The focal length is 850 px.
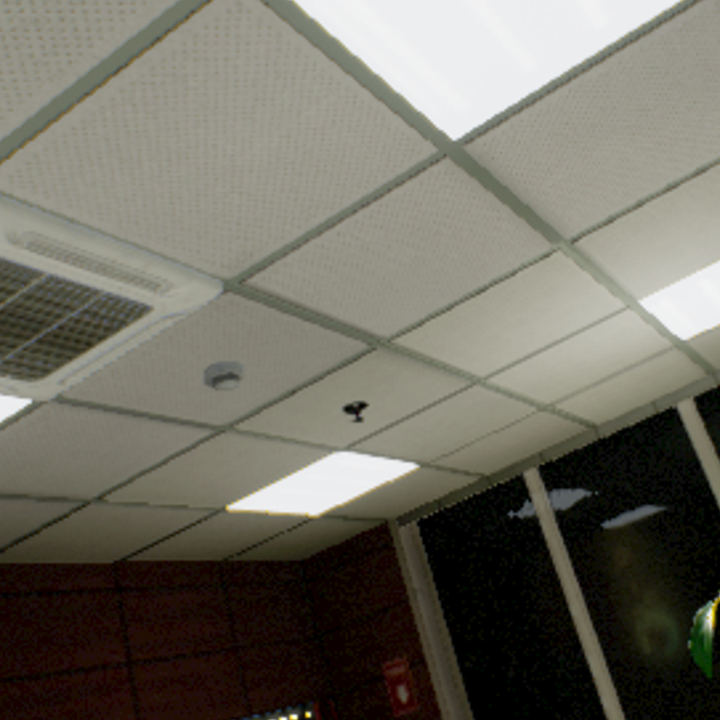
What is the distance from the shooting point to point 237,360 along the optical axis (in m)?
3.86

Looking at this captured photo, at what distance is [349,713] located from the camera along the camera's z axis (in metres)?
7.22

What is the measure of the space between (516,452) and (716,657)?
2.07 m

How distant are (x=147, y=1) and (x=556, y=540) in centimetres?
543

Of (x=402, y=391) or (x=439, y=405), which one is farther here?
(x=439, y=405)

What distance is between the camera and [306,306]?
11.7 ft

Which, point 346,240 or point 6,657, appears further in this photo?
point 6,657

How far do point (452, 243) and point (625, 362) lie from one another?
2332mm

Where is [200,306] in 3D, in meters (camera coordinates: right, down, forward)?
(-0.56, -0.20, 3.30)

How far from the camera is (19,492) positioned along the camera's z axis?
4614 mm

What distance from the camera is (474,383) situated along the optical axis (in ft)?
16.1

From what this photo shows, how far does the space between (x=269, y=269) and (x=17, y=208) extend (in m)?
0.90

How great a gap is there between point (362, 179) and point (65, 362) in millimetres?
1360

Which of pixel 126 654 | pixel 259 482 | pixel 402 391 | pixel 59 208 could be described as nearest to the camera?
pixel 59 208

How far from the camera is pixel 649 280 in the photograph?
164 inches

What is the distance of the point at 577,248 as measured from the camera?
12.0 ft

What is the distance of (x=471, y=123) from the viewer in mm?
2721

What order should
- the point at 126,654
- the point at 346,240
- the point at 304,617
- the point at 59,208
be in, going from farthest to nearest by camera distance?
the point at 304,617, the point at 126,654, the point at 346,240, the point at 59,208

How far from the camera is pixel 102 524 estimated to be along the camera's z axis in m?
5.41

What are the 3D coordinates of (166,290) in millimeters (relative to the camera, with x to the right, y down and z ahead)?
(-645, -242, 3118)

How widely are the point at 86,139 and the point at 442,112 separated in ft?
3.34

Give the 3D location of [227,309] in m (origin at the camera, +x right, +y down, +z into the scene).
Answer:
(-0.48, -0.20, 3.44)

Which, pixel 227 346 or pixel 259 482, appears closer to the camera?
pixel 227 346
